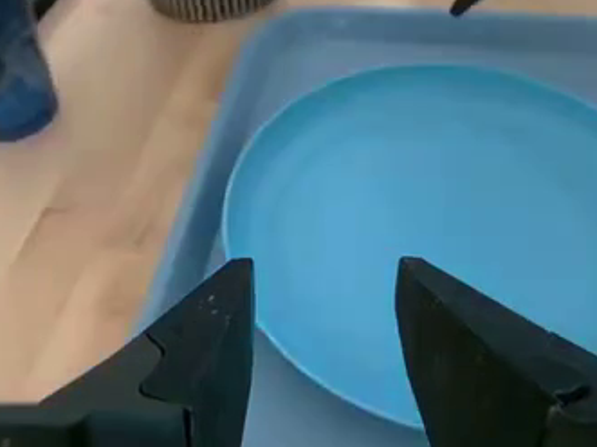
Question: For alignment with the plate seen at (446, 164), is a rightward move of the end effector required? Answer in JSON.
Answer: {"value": true}

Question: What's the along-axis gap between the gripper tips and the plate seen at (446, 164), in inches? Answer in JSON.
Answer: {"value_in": 10.3}

